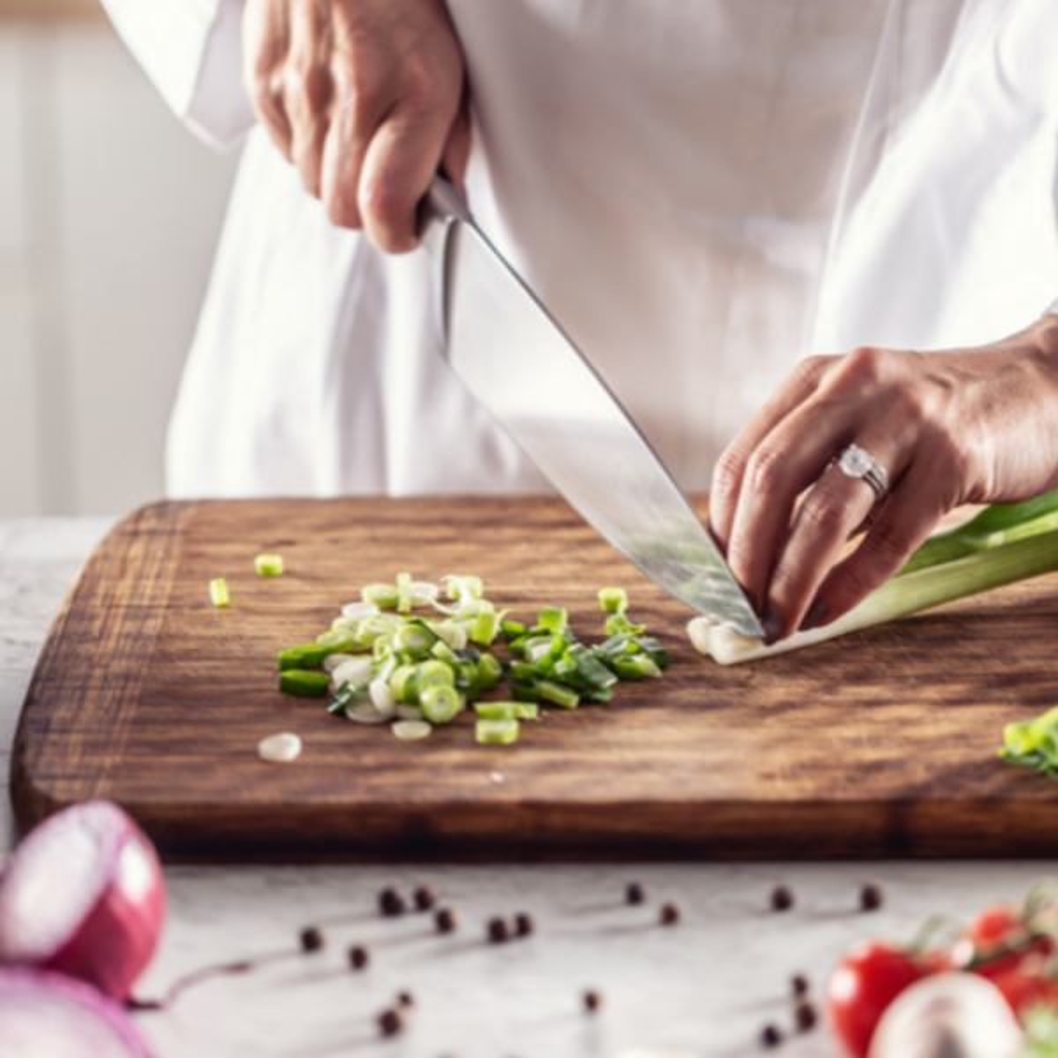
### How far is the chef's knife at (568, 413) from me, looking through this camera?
about 70.7 cm

